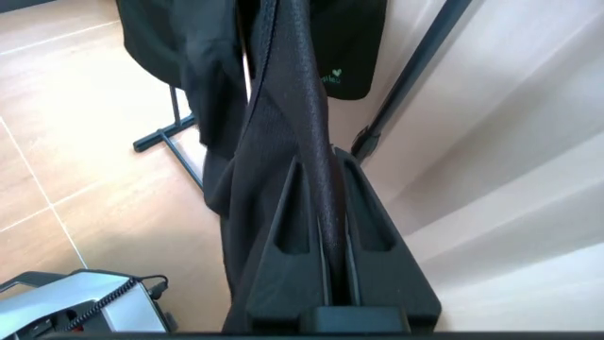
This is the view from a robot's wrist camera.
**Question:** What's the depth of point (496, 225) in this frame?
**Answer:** around 677 mm

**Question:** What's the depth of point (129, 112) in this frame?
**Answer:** around 1318 mm

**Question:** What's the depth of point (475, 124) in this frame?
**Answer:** around 614 mm

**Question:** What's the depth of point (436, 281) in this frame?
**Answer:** around 917 mm

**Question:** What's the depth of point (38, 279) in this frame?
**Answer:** around 788 mm

